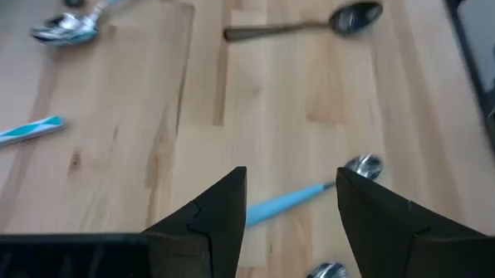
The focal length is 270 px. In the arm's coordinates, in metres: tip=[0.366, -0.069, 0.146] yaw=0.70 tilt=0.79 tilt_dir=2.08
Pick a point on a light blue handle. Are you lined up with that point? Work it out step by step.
Light blue handle: at (268, 208)
Going straight down, the gripper lands at: (250, 218)
Gap right in the image ≈ 0.016 m
Gap up in the image ≈ 0.008 m
Image right, in the arm's axes = (cos(yaw), sin(yaw)) = (cos(0.70), sin(0.70)) = (0.765, 0.644)
Image up, in the arm's axes = (-sin(yaw), cos(yaw)) = (-0.644, 0.765)
Move = gap right × image right + gap up × image up = 0.016 × (0.765, 0.644) + 0.008 × (-0.644, 0.765) = (0.007, 0.016) m
New position = tip + move = (0.366, -0.069) + (0.007, 0.016) = (0.373, -0.053) m
Length of the move = √(0.007² + 0.016²) = 0.017 m
Lined up (within 0.02 m)? 0.017 < 0.02, so yes
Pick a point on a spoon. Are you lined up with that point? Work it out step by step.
Spoon: at (355, 16)
Going straight down, the gripper lands at: (250, 218)
Gap right in the image ≈ 0.120 m
Gap up in the image ≈ 0.235 m
Image right, in the arm's axes = (cos(yaw), sin(yaw)) = (cos(0.70), sin(0.70)) = (0.765, 0.644)
Image up, in the arm's axes = (-sin(yaw), cos(yaw)) = (-0.644, 0.765)
Move = gap right × image right + gap up × image up = 0.120 × (0.765, 0.644) + 0.235 × (-0.644, 0.765) = (-0.060, 0.257) m
New position = tip + move = (0.366, -0.069) + (-0.060, 0.257) = (0.306, 0.188) m
Length of the move = √((-0.060)² + 0.257²) = 0.264 m
Lined up (within 0.02 m)? 0.264 ≥ 0.02, so no
